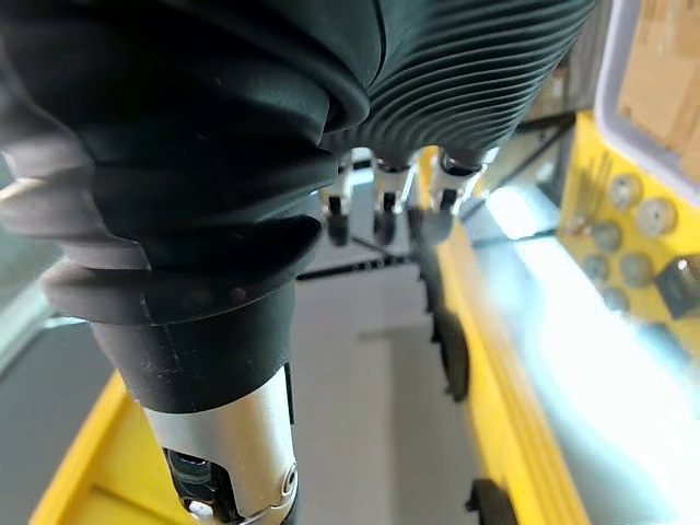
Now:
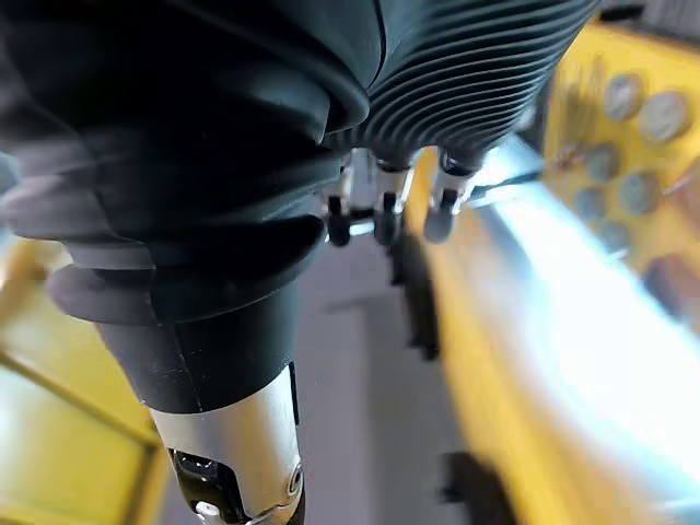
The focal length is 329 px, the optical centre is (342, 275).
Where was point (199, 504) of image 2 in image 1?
on the gripper
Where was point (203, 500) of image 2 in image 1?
on the gripper
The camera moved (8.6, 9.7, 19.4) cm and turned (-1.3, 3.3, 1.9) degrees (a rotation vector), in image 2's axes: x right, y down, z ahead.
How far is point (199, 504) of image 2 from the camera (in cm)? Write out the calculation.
In image 1: it moves with the camera, so can't triangulate
Depth by eye ≈ 8.7 cm
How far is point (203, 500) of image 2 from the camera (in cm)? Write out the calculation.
In image 1: it moves with the camera, so can't triangulate
Depth by eye ≈ 8.6 cm
